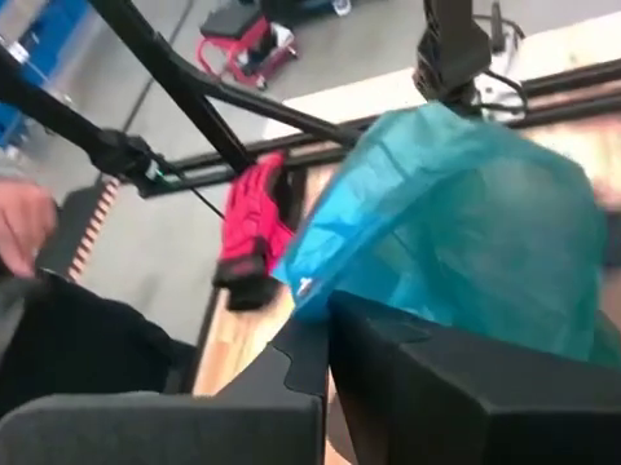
Of pixel column 321, row 65 and pixel column 202, row 91, the lower depth value goes to pixel column 202, row 91.
The distance between the camera and pixel column 115, row 141 comes out to 0.75 meters.
Along the optical axis, pixel column 73, row 178 is offset behind pixel column 206, row 248 by 0.88 meters.
